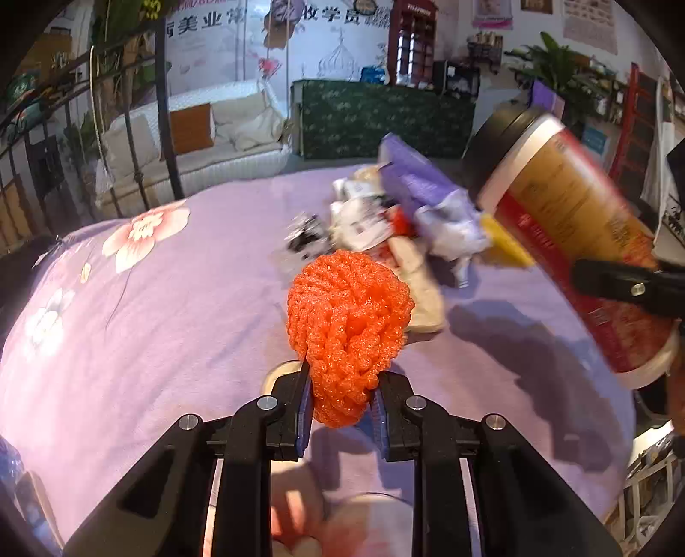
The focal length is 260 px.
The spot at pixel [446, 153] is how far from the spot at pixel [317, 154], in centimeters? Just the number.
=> 145.0
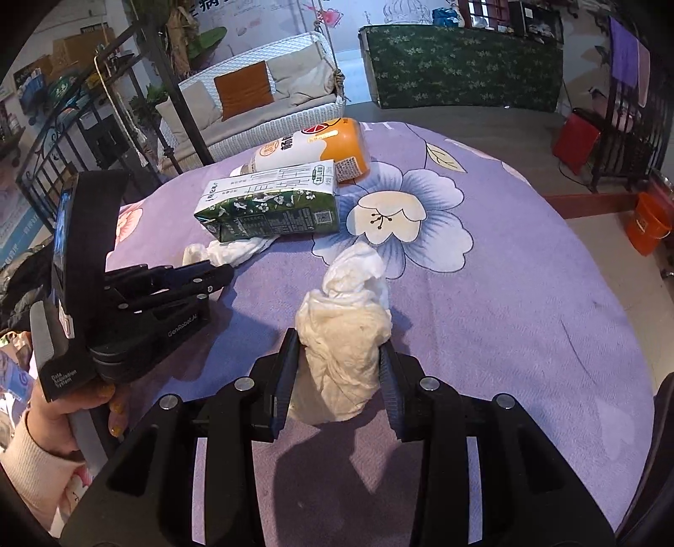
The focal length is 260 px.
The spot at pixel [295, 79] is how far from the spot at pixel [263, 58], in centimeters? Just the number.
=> 33.0
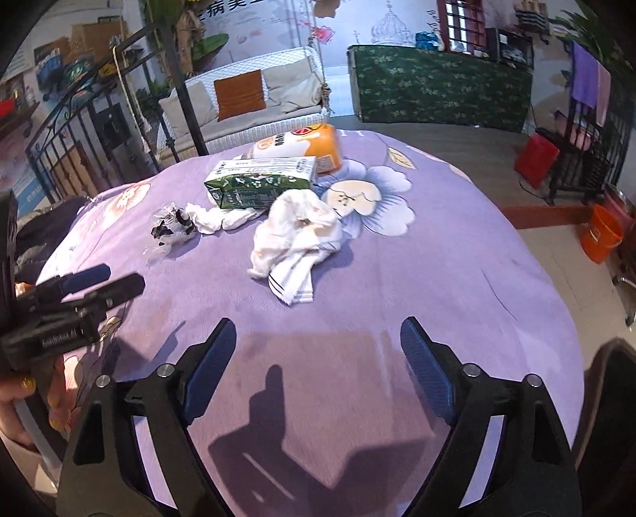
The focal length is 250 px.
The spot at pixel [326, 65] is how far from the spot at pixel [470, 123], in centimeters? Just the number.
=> 151.3
